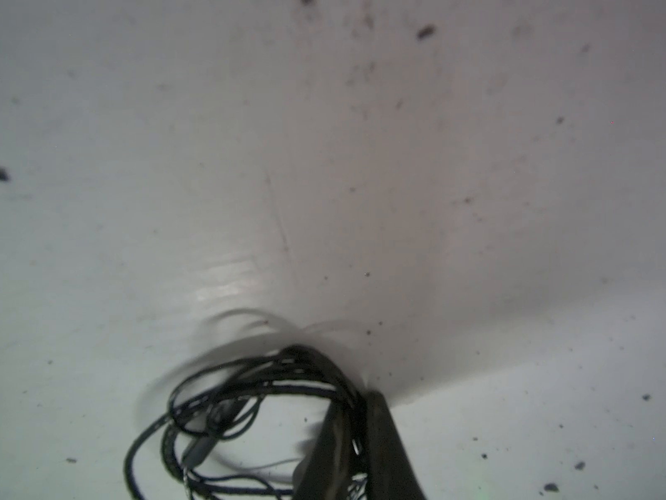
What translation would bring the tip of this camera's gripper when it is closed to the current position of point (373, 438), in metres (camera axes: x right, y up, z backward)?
(0.004, 0.004, 0.022)

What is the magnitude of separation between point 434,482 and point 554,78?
128 millimetres

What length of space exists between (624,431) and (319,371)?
115 mm

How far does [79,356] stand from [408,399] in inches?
3.37

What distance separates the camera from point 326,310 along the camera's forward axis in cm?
6.4

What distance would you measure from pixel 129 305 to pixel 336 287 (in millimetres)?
45

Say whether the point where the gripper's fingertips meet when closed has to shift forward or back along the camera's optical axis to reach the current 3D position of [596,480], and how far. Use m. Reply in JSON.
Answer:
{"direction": "forward", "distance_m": 0.018}

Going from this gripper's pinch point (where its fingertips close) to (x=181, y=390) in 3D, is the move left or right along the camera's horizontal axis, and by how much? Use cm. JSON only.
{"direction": "left", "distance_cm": 4.7}

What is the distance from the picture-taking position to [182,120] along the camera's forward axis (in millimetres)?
46

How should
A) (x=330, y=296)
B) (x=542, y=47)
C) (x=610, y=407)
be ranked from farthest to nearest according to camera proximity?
(x=610, y=407) > (x=330, y=296) > (x=542, y=47)

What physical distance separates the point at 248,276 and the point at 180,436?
0.198 feet

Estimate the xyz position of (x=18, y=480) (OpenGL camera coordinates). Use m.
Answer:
(-0.103, -0.070, -0.100)

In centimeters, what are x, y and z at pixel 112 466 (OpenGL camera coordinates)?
(-7.2, -6.6, -9.7)

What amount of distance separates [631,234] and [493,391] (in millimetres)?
52

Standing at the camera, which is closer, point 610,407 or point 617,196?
point 617,196

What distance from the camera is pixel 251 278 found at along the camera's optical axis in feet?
0.197

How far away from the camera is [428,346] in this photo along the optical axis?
0.231ft

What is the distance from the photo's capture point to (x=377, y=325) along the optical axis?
66mm

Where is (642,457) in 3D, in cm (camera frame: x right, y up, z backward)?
(12.3, -7.7, -10.4)

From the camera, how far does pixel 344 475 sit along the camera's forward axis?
0.220ft

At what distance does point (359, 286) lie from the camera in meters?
0.061

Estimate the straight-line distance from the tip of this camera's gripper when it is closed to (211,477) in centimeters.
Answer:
5.3

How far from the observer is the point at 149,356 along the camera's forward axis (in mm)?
71

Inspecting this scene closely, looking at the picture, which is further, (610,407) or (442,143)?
(610,407)

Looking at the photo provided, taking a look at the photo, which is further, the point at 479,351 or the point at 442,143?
the point at 479,351

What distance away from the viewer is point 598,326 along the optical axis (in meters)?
0.069

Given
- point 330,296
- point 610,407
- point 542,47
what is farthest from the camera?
point 610,407
